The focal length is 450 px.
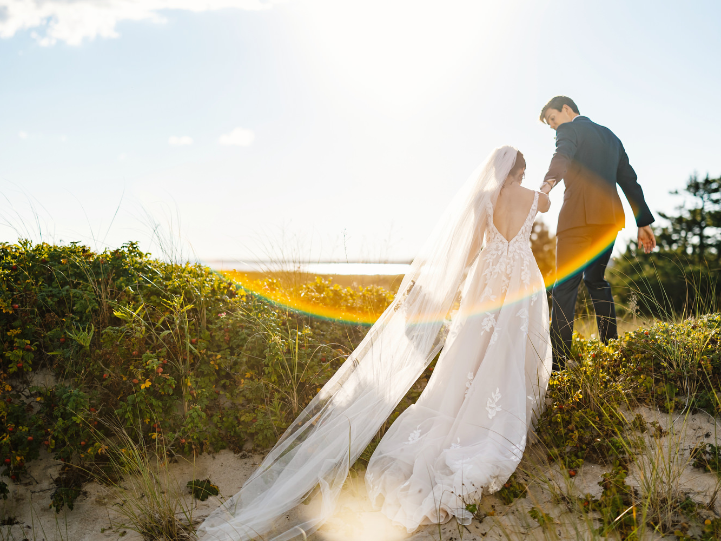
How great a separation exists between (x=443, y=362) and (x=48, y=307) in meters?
3.57

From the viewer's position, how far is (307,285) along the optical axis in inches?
213

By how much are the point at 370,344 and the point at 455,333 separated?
2.29ft

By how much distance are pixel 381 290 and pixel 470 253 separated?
2.06 m

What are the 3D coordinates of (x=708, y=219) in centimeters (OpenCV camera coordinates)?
(1314, -192, 1666)

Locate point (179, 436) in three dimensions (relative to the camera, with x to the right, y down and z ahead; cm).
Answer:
(-145, 134, 363)

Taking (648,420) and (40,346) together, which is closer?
(648,420)

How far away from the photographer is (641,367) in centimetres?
378

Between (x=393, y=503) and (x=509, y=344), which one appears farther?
(x=509, y=344)

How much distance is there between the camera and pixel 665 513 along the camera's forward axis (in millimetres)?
2585

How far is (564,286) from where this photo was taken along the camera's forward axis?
14.5 feet

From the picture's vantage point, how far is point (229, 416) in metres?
3.92

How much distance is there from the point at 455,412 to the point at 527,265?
136 centimetres

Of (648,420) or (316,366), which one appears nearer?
(648,420)

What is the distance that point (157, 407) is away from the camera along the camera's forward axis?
363 centimetres

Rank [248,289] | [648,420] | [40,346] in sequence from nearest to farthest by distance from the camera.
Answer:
[648,420]
[40,346]
[248,289]

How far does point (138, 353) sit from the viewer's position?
12.8 feet

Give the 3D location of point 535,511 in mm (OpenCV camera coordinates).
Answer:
(1064, 1463, 2695)

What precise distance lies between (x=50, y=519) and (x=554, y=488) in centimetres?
350

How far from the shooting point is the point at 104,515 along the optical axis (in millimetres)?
3196

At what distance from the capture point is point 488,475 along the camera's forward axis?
9.62 feet

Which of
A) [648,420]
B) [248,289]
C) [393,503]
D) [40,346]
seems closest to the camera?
[393,503]

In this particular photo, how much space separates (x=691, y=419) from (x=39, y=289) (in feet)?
18.2
